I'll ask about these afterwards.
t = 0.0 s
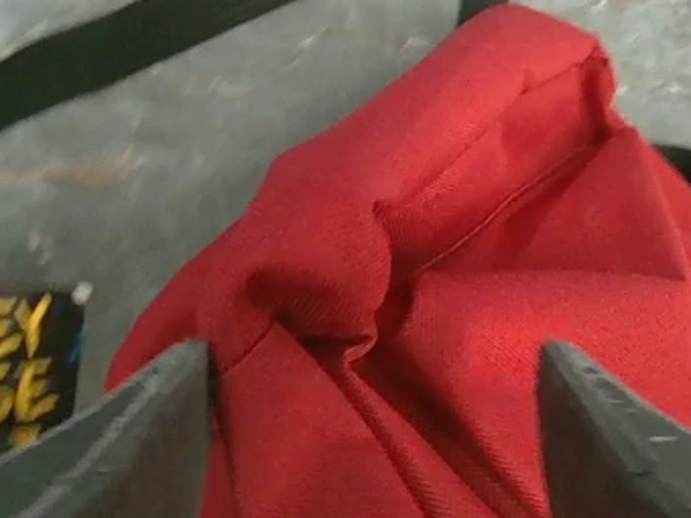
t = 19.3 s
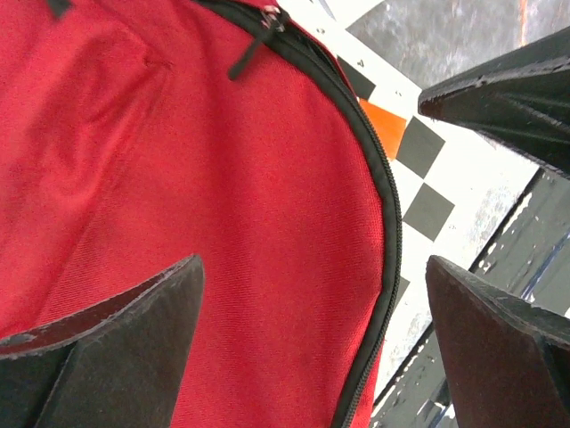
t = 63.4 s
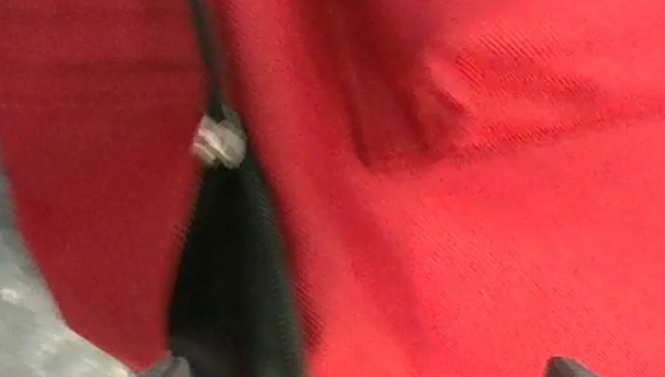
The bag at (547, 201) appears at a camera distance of 24.0 cm.
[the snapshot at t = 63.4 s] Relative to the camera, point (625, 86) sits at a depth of 23.3 cm.
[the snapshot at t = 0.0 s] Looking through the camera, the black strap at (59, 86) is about 33.2 cm away.
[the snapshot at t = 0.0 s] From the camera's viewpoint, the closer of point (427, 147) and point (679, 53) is point (427, 147).
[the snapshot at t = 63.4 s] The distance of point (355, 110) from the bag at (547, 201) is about 8.2 cm.
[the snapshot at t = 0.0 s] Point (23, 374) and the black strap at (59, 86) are 11.3 cm apart.
